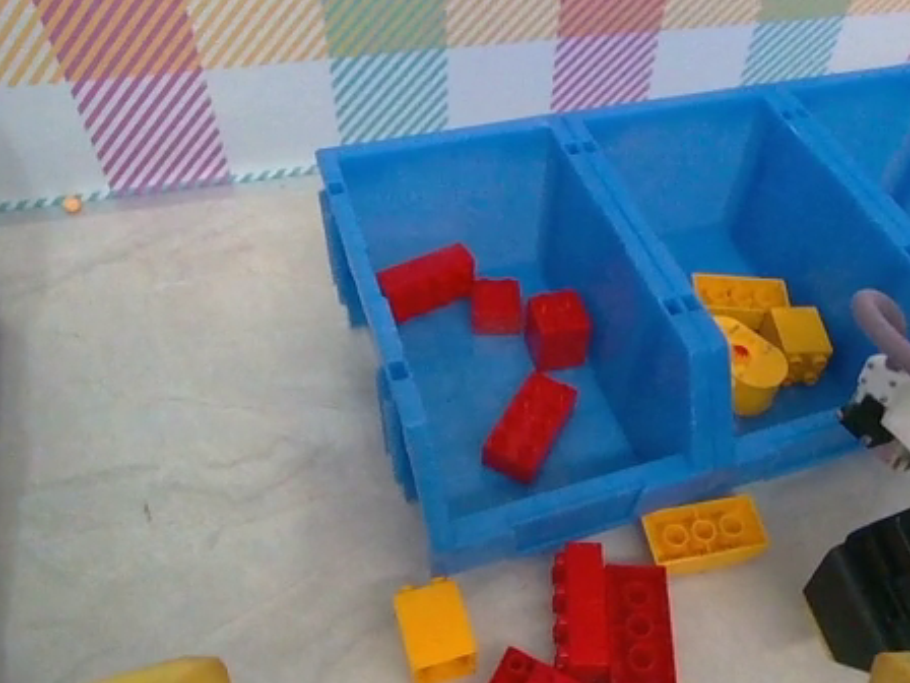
Is the yellow brick located at (433, 623) narrower than 15 mm or not?
=> No
From the yellow brick located at (433, 623), is the blue bin located at (843, 190) down or up in the frame?
=> Up
To put the blue bin located at (843, 190) where the yellow brick located at (433, 623) is, should it go right or left in the photo?
=> Left
